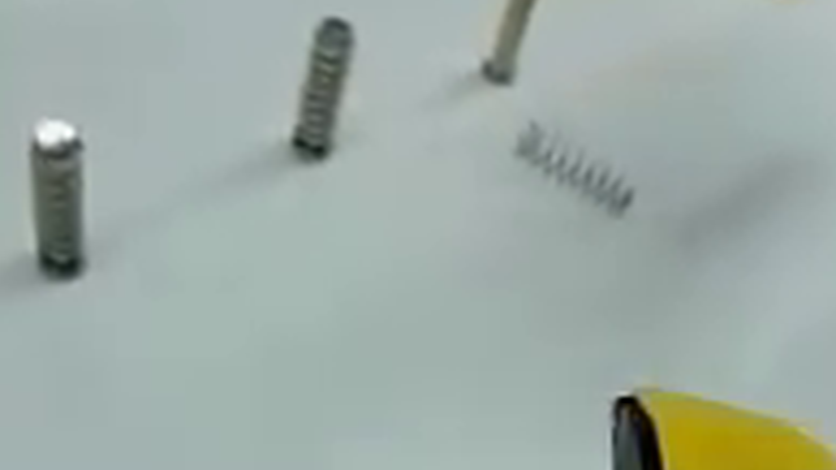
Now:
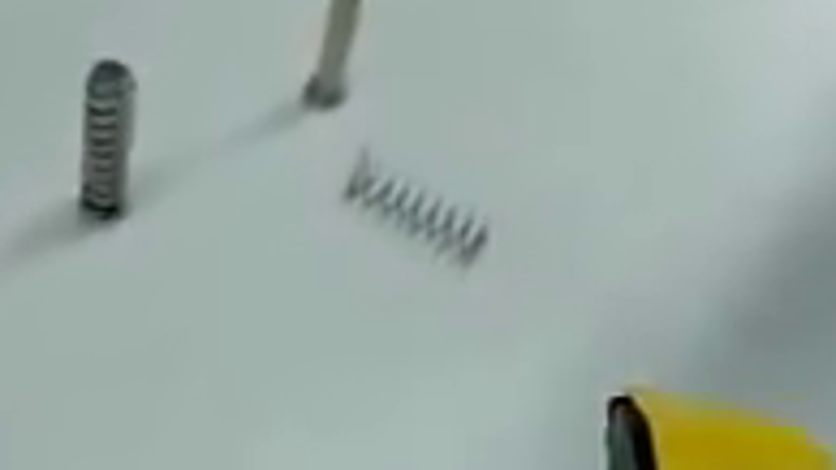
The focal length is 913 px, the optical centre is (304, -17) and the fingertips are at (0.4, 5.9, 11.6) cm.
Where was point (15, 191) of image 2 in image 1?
[235, 128]
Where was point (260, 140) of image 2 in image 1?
[444, 105]
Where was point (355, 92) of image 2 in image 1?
[523, 74]
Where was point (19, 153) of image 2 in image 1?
[236, 98]
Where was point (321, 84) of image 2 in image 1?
[495, 63]
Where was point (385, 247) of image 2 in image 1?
[548, 205]
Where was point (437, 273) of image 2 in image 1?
[591, 231]
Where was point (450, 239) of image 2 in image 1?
[603, 197]
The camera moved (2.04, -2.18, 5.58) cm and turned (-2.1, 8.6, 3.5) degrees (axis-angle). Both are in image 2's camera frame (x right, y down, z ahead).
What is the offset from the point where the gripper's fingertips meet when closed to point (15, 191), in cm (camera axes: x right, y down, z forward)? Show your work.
In image 1: (235, 128)
Lens distortion: too large to triangulate
Estimated depth ≈ 28.7 cm
Right of the camera ≈ -9.6 cm
Down from the camera ≈ 6.9 cm
From the fingertips = (right, down, depth) - fingertips = (-9.6, 6.9, 28.7) - (0.4, 5.9, 11.6) = (-10.0, 1.0, 17.1) cm
Between the fingers? no
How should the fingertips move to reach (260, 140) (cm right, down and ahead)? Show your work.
In image 1: (444, 105)
Lens distortion: small
With the camera's turn undone = (444, 105) rotated by (2.1, -8.6, -3.5) degrees = (312, 65)
Shift in y = 65 - 140 = -75 px
Pixels from centre = 65 - (-17) = 82 px
Depth = (focal length × move down - pixels from centre × move ahead) / shift = (913 × (-2.18) - 82 × 5.58) / (-75) = (-1990.34 - 457.56) / (-75) = -2447.9 / (-75) = 32.6 cm
Right of the camera = (x - centre x) × depth / focal length = (260 - 304) × 32.6 / 913 = -1.6 cm
Down from the camera = (y - centre y) × depth / focal length = (140 - (-17)) × 32.6 / 913 = 5.6 cm
From the fingertips = (right, down, depth) - fingertips = (-1.6, 5.6, 32.6) - (0.4, 5.9, 11.6) = (-2.0, -0.3, 21.0) cm
Between the fingers? no
